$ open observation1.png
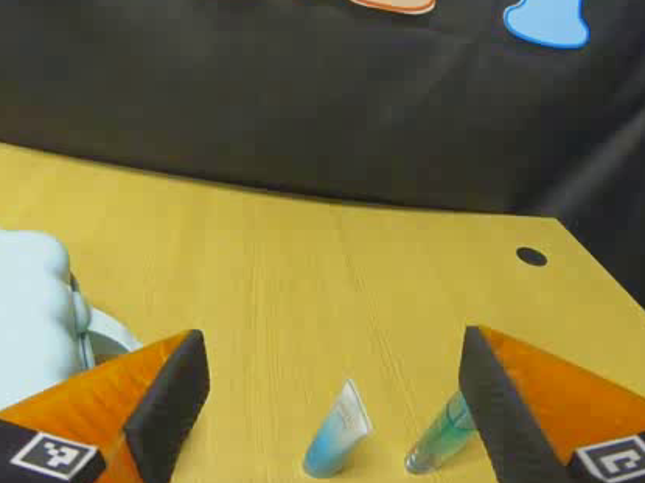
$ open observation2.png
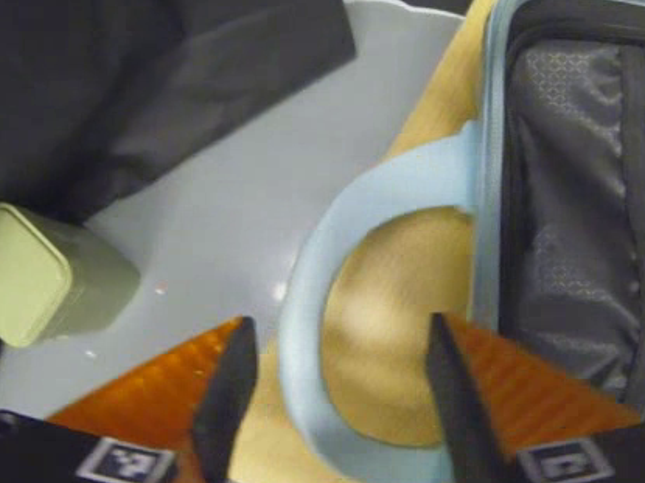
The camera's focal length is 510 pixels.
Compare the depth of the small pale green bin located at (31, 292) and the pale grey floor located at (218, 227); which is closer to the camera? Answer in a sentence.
When the small pale green bin located at (31, 292) and the pale grey floor located at (218, 227) are compared by distance to the camera, the closer is the small pale green bin.
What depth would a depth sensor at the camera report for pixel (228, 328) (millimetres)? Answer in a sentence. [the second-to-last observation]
In camera coordinates, pixel (228, 328) has a depth of 496mm.
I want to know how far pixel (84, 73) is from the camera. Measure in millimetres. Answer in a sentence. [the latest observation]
Seen from the camera, pixel (84, 73) lies at a depth of 531mm.
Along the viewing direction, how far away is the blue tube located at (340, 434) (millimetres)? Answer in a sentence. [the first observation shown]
The distance from the camera to the blue tube located at (340, 434) is 306mm.
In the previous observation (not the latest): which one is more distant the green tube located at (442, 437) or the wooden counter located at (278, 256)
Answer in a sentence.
Measured from the camera, the farther of the green tube located at (442, 437) and the wooden counter located at (278, 256) is the wooden counter.
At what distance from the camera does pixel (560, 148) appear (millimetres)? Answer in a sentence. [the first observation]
In camera coordinates, pixel (560, 148) has a depth of 787mm.
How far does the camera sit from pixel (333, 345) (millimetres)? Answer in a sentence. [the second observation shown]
Pixel (333, 345) lies at roughly 204mm from the camera.
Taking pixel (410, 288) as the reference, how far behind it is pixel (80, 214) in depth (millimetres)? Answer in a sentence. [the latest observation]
The offset in depth of pixel (80, 214) relative to pixel (410, 288) is 601mm.
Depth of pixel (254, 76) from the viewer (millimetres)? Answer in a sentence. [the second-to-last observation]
From where the picture was taken, pixel (254, 76) is about 637mm away.
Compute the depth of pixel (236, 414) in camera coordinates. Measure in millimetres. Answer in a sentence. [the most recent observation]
From the lens, pixel (236, 414) is about 127mm away.
